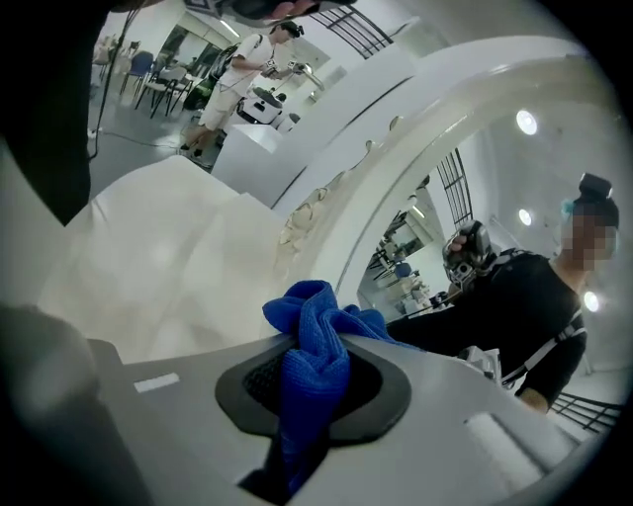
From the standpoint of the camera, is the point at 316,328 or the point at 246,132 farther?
the point at 246,132

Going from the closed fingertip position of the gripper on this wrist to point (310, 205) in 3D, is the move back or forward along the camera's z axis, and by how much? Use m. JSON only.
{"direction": "forward", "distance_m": 0.113}

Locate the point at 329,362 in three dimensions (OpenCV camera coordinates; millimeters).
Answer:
(7, 55, 67)

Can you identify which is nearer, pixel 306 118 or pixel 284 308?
pixel 284 308

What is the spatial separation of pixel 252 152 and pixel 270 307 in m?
1.153

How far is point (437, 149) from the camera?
13.1 cm

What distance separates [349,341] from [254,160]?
1194 millimetres

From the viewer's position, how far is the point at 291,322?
9.7 cm

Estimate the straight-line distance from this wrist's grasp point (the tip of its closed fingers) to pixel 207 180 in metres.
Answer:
0.468

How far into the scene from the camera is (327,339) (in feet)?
0.258

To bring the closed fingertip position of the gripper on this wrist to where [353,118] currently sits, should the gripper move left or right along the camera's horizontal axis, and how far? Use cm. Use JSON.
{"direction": "right", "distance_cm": 25.1}

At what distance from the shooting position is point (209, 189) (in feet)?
1.091

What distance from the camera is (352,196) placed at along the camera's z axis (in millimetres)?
146

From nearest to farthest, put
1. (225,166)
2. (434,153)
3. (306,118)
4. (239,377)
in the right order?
1. (239,377)
2. (434,153)
3. (306,118)
4. (225,166)

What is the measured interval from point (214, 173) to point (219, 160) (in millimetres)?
113

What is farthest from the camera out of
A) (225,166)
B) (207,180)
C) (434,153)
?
(225,166)

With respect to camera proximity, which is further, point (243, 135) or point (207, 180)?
point (243, 135)

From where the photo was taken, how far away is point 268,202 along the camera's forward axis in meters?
1.124

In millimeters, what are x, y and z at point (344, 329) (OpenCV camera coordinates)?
(21, 53, 98)

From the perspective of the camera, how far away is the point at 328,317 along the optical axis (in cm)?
9.4

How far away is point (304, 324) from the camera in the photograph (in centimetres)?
8.7

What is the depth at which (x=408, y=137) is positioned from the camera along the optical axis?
13.2cm

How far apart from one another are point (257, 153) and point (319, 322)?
1.167 m

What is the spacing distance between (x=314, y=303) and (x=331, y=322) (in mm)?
18

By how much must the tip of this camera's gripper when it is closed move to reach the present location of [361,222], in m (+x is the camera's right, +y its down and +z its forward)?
(0.054, -0.087, 0.042)

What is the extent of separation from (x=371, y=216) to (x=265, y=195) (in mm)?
1124

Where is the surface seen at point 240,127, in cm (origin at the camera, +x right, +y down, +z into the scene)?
(-52.6, -89.8, 79.6)
